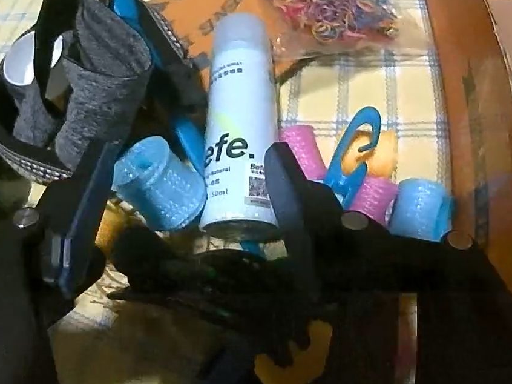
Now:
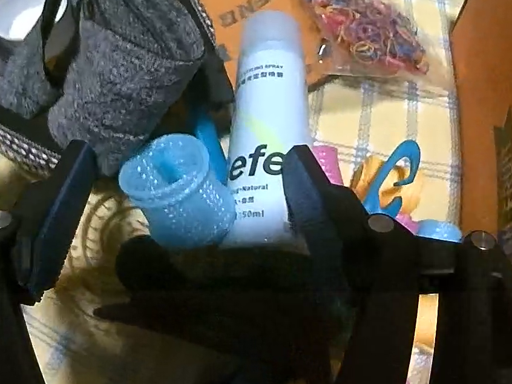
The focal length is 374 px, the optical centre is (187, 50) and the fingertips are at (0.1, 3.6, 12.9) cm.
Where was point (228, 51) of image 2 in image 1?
[208, 56]
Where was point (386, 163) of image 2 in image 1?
[347, 132]
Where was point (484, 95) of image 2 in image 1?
[452, 49]
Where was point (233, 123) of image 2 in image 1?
[207, 119]
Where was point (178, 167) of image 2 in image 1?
[151, 162]
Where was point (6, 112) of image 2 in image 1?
[26, 145]
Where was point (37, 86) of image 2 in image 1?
[42, 118]
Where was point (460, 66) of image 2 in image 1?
[435, 23]
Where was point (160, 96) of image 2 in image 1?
[118, 107]
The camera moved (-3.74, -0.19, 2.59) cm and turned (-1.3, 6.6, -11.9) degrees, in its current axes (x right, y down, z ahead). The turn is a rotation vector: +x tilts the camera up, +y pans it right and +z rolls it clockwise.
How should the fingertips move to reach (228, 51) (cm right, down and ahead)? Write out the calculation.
Same point in image 1: (208, 56)
Lens distortion: small
Without the rotation = (208, 56) rotated by (1.3, -6.6, 11.9) degrees = (164, 47)
Parallax in x = 164 - 228 = -64 px
Pixels from centre = 164 - 187 = -23 px
Depth = (focal length * move right - pixels from centre * move ahead) / parallax = (374 * (-3.74) - (-23) * 2.59) / (-64) = (-1398.76 - (-59.57)) / (-64) = -1339.19 / (-64) = 20.9 cm
Right of the camera = (x - centre x) * depth / focal length = (228 - 187) * 20.9 / 374 = 2.3 cm
Down from the camera = (y - centre y) * depth / focal length = (51 - 50) * 20.9 / 374 = 0.1 cm
Offset = (right, down, depth) - fingertips = (2.3, 0.1, 20.9) - (0.1, 3.6, 12.9) = (2.2, -3.5, 8.0) cm
Is that point where the fingertips would close? no
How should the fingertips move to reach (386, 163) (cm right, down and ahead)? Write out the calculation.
Same point in image 1: (347, 132)
Lens distortion: too large to triangulate
Depth: about 13.0 cm
Right of the camera: about 8.0 cm
Down from the camera: about 4.5 cm
Offset = (right, down, depth) - fingertips = (8.0, 4.5, 13.0) - (0.1, 3.6, 12.9) = (7.9, 0.9, 0.1) cm
Is that point where the fingertips would close? no
